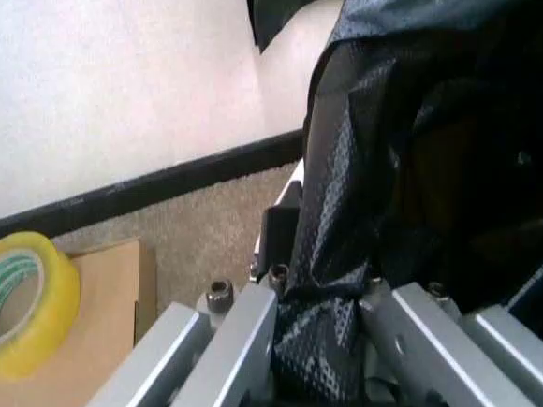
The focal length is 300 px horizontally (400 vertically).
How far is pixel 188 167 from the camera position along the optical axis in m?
0.477

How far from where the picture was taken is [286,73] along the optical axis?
16.29 inches

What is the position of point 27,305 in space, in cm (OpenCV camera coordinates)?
(-30.9, 9.7, 38.8)

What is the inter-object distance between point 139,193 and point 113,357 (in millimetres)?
196

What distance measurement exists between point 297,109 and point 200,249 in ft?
0.715

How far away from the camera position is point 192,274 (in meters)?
0.452

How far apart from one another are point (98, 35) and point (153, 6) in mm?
64

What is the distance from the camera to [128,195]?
477mm

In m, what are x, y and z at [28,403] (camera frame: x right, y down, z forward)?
(-0.266, 0.164, 0.337)

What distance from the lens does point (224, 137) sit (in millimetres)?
458

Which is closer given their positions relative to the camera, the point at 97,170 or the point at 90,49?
the point at 90,49

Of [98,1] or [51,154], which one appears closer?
[98,1]

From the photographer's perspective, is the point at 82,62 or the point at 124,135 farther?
the point at 124,135

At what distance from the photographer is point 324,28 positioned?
1.264ft

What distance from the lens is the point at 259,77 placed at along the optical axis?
0.407m

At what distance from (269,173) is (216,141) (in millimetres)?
105

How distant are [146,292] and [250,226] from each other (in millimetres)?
164

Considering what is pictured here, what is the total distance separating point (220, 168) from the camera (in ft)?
1.619

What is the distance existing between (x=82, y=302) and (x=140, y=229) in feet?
0.409

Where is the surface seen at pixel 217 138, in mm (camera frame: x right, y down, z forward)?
(-80, -74, 457)

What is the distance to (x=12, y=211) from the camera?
0.448 metres
